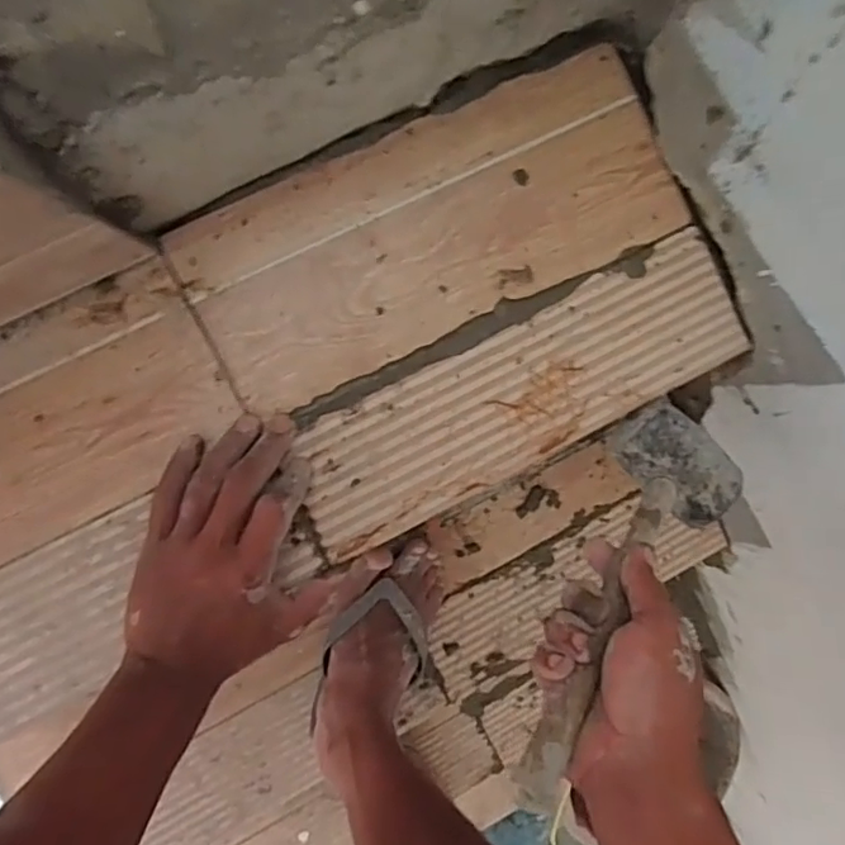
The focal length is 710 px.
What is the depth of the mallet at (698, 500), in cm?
42.6
